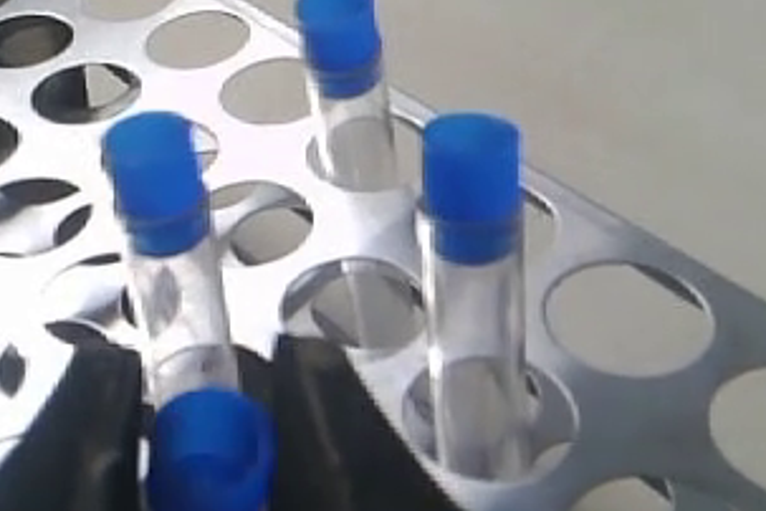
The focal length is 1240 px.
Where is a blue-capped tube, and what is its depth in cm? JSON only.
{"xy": [474, 150], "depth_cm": 14.4}
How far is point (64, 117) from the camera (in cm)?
23.7
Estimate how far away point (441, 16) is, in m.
0.41
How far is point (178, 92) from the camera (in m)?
0.23
